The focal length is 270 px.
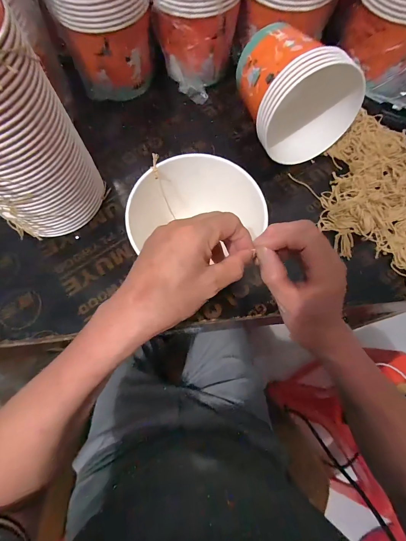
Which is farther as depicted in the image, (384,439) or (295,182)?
(295,182)

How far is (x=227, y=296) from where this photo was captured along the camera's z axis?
41.6 centimetres

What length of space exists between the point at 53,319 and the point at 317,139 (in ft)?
1.78

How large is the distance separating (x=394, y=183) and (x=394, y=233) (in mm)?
100

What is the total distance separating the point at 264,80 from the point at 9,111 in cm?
35.3

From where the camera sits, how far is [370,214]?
1.410ft

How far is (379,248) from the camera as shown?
45.2 cm

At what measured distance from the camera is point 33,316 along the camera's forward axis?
1.387ft

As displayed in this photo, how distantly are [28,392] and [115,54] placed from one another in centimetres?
55.3

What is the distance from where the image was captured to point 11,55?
0.860 feet

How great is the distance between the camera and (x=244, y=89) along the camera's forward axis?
1.580 ft

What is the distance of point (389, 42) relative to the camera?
1.577 feet

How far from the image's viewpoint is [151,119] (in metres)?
0.59

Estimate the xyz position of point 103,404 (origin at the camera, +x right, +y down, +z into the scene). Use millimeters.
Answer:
(-231, 313, 639)

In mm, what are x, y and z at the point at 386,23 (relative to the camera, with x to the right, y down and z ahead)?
(311, -418, 465)

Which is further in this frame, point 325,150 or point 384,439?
point 325,150

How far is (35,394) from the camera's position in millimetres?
259

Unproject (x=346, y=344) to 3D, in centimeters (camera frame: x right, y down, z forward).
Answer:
(17.4, 9.1, 33.4)

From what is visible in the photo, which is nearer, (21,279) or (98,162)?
(21,279)

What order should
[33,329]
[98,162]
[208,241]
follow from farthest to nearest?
[98,162] → [33,329] → [208,241]

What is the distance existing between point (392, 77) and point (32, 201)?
686 mm

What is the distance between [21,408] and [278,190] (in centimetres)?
48.1

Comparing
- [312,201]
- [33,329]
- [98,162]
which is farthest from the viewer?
[98,162]
